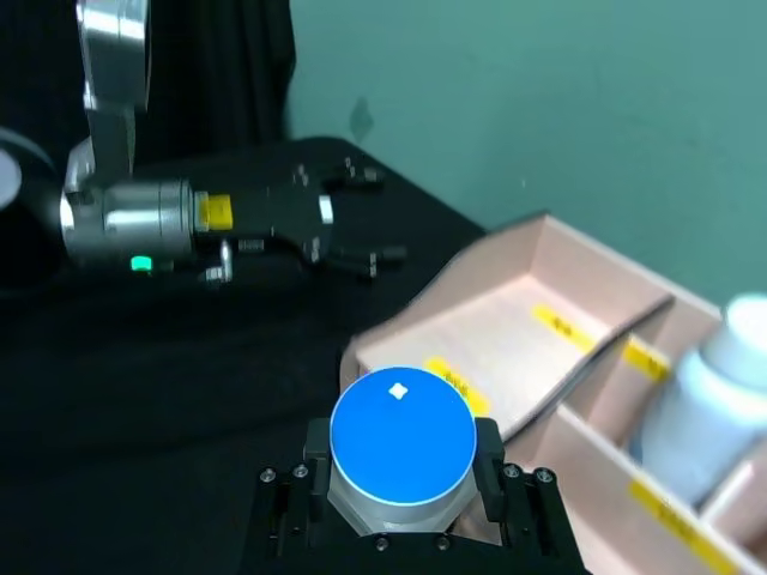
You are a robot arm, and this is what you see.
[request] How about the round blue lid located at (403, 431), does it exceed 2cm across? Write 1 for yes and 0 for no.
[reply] 1
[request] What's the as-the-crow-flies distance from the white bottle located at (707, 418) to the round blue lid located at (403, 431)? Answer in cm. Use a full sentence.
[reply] The straight-line distance between the white bottle located at (707, 418) and the round blue lid located at (403, 431) is 14.7cm.
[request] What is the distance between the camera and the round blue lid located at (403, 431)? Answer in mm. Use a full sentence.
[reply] The round blue lid located at (403, 431) lies at roughly 147mm from the camera.
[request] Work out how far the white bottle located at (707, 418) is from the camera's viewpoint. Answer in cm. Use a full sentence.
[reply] The estimated depth of the white bottle located at (707, 418) from the camera is 20.3cm.
